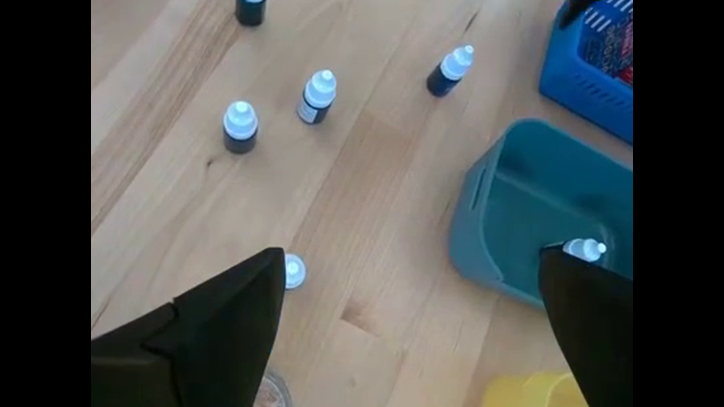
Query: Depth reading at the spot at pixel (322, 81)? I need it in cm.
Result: 24.5
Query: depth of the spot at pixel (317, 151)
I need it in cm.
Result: 28.0
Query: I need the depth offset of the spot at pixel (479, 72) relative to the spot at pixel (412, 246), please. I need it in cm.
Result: 5.2
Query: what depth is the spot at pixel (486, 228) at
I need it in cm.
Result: 30.0
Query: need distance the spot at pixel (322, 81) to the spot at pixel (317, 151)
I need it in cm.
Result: 5.0
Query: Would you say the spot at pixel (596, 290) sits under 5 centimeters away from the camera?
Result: no
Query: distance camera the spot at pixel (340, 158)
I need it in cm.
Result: 28.3
